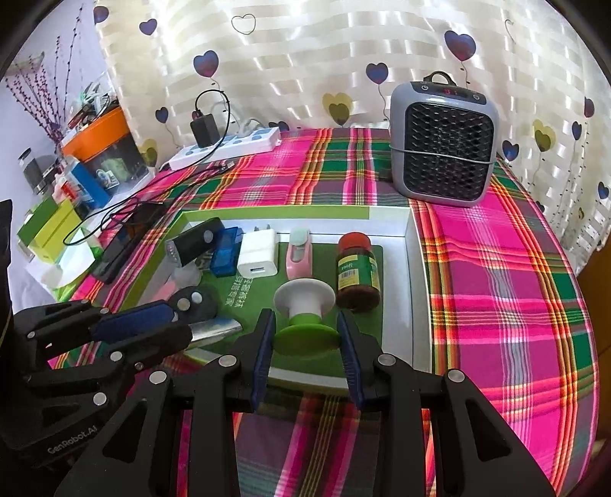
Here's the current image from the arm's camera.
Which one is more in the foreground, the green box at (414, 244) or the green-and-white suction holder at (306, 306)? Reply in plain English.
=> Depth-wise, of the green box at (414, 244) and the green-and-white suction holder at (306, 306), the nearer is the green-and-white suction holder.
How far is the spot at (238, 359) from where the picture was taken? No need to be exact. Reply in plain English.
=> The distance from the camera to the spot at (238, 359) is 8 centimeters.
How far from the camera would you say the spot at (289, 317) is? No need to be exact. Reply in plain English.
=> The range from the camera to the spot at (289, 317) is 12 centimeters.
The spot at (289, 317) and the green-and-white suction holder at (306, 306): distance? No need to be exact. Reply in plain English.
=> The 3D distance between the spot at (289, 317) and the green-and-white suction holder at (306, 306) comes to 1 centimeter.
